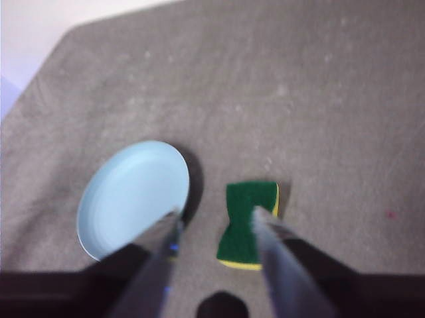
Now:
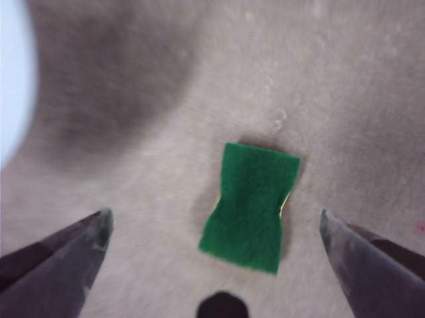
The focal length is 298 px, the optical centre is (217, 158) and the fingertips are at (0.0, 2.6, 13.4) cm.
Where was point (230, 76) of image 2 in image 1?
[231, 146]
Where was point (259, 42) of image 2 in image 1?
[247, 121]
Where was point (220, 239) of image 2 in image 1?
[230, 248]
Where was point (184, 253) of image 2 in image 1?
[213, 270]
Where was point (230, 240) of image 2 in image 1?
[236, 247]
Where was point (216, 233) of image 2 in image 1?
[227, 245]
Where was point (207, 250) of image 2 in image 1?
[222, 258]
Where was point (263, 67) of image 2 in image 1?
[251, 136]
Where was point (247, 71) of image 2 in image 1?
[241, 140]
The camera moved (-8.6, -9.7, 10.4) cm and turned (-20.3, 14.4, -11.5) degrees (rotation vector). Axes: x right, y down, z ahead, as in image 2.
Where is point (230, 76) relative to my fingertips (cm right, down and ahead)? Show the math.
Match in image 1: (231, 146)
Lens distortion: small
Corrected for the turn = (231, 146) rotated by (20.3, -14.4, 11.5) degrees = (167, 28)
Shift in x = 167 - 230 = -63 px
Pixels from centre = 167 - 217 = -50 px
Depth = (focal length × move right - pixels from centre × move ahead) / shift = (298 × (-8.6) - (-50) × 10.4) / (-63) = (-2562.8 - (-520)) / (-63) = -2042.8 / (-63) = 32.4 cm
Right of the camera = (x - centre x) × depth / focal length = (230 - 217) × 32.4 / 298 = 1.4 cm
Down from the camera = (y - centre y) × depth / focal length = (76 - 158) × 32.4 / 298 = -8.9 cm
From the fingertips = (right, down, depth) - fingertips = (1.4, -8.9, 32.4) - (0.0, 2.6, 13.4) = (1.4, -11.5, 19.0) cm
Between the fingers? no
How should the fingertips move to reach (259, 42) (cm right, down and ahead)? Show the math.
Match in image 1: (247, 121)
Lens distortion: small
Corrected for the turn = (247, 121) rotated by (20.3, -14.4, 11.5) degrees = (190, 3)
Shift in x = 190 - 259 = -69 px
Pixels from centre = 190 - 217 = -27 px
Depth = (focal length × move right - pixels from centre × move ahead) / shift = (298 × (-8.6) - (-27) × 10.4) / (-69) = (-2562.8 - (-280.8)) / (-69) = -2282 / (-69) = 33.1 cm
Right of the camera = (x - centre x) × depth / focal length = (259 - 217) × 33.1 / 298 = 4.7 cm
Down from the camera = (y - centre y) × depth / focal length = (42 - 158) × 33.1 / 298 = -12.9 cm
From the fingertips = (right, down, depth) - fingertips = (4.7, -12.9, 33.1) - (0.0, 2.6, 13.4) = (4.7, -15.5, 19.7) cm
Between the fingers? no
